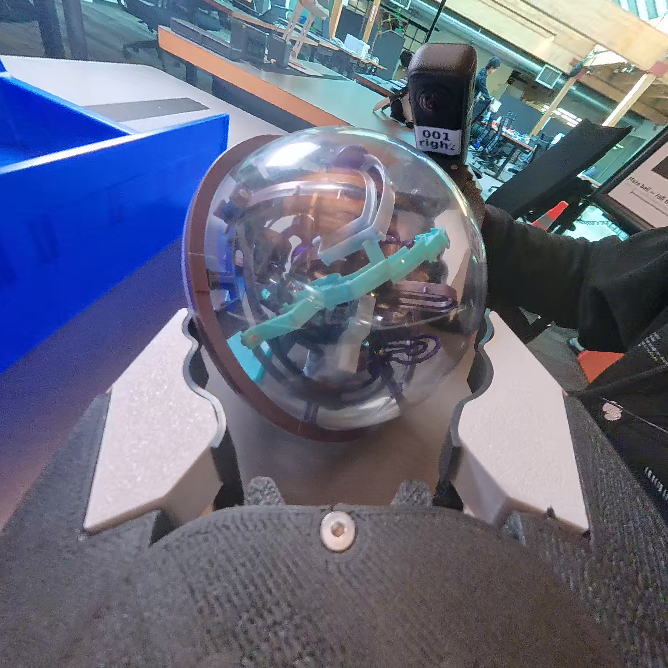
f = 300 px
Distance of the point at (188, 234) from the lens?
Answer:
4.3in
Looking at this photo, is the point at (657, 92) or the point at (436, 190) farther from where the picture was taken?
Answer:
the point at (657, 92)
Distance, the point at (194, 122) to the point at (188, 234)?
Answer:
6.3in
